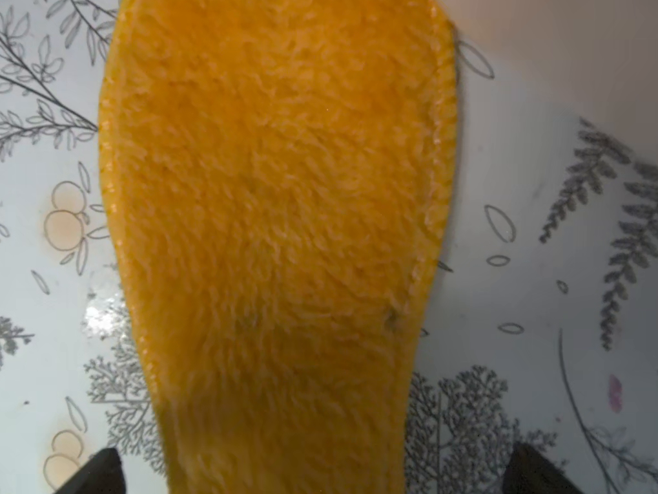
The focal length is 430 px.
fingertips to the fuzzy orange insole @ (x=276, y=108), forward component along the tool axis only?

0.034 m.

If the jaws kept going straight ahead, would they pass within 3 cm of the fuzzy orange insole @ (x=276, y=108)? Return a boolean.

False

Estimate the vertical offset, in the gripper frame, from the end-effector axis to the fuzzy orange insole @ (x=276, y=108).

Up 0.066 m.

